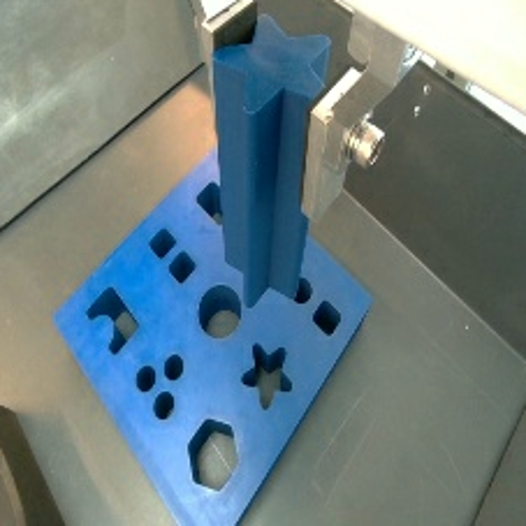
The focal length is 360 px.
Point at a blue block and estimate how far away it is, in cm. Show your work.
Location: (142, 330)
Edge pixels: (111, 254), (295, 427)
Span in the image = √((295 − 111)² + (427 − 254)²) = 253 px
True span ≈ 22.9 cm
Depth = focal length × true span / span in the image = 360 × 22.9 / 253 = 32.6 cm
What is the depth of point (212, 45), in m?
0.12
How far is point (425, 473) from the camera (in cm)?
33.9
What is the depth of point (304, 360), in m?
0.34
